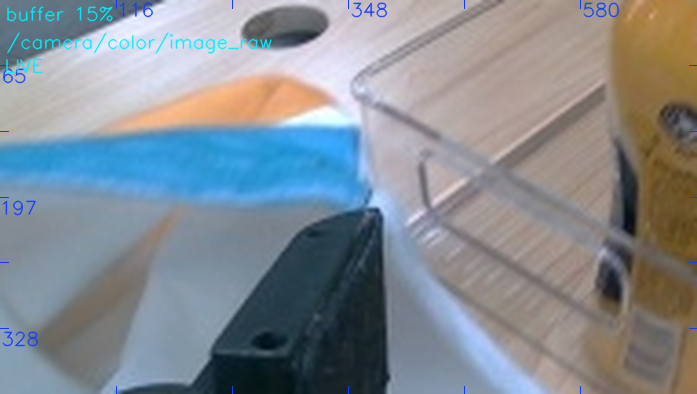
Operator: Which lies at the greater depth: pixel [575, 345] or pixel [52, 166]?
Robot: pixel [575, 345]
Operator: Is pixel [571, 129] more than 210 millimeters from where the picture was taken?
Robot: yes
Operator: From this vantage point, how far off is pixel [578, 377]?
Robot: around 263 millimeters
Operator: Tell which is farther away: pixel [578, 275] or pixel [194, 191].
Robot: pixel [578, 275]
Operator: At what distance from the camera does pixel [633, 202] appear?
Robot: around 205 millimeters
